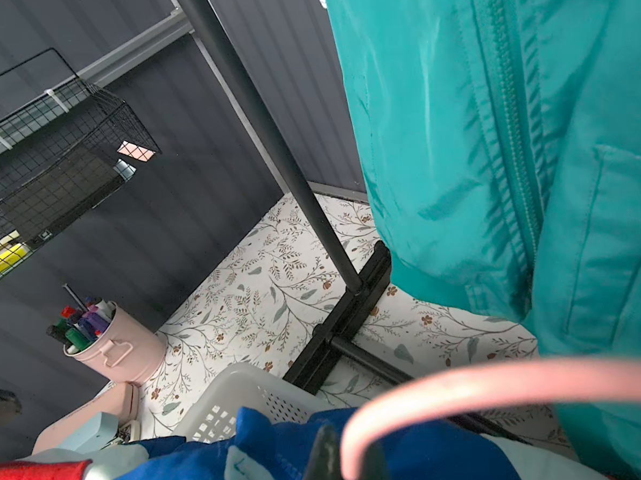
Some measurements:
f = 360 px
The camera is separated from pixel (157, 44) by 25.6in.
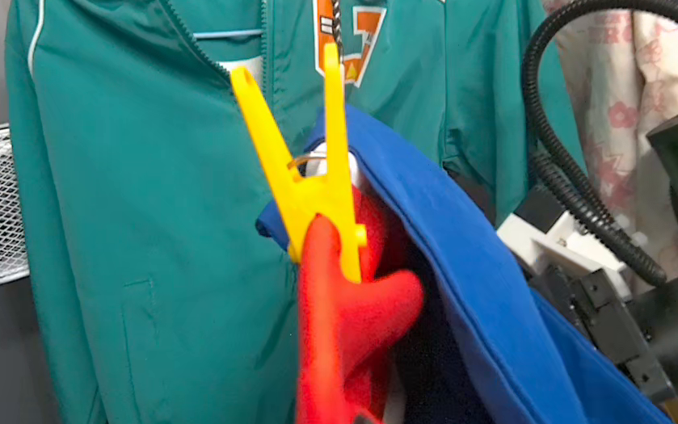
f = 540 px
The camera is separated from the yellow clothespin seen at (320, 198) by 5.8in.
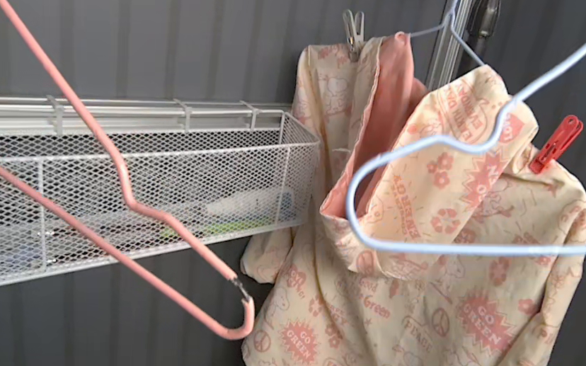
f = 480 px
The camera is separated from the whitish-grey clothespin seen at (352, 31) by 23.1in.
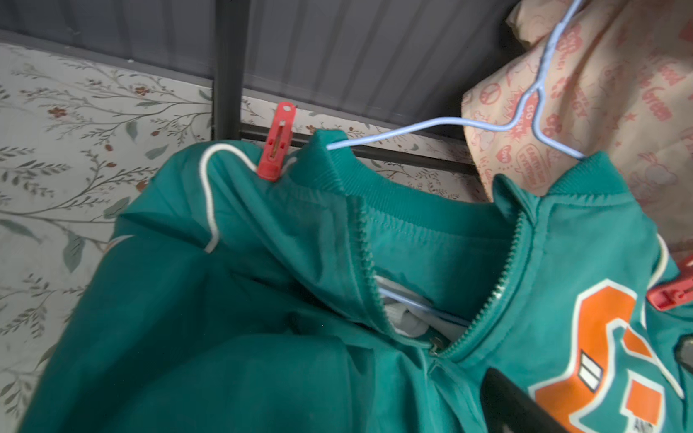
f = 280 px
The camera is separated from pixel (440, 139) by 24.4in.
